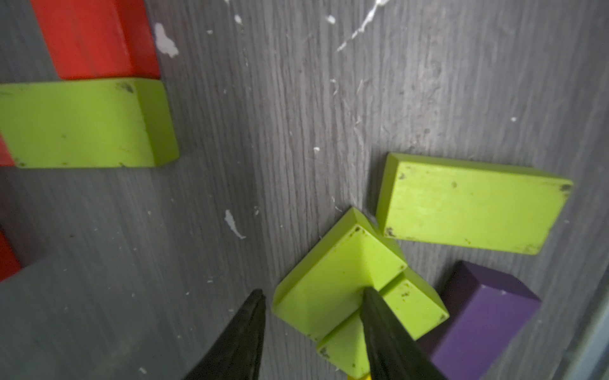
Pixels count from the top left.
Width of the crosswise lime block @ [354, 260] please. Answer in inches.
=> 1.2
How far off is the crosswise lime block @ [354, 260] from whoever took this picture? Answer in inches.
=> 3.5
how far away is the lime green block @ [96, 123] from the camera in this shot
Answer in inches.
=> 3.0
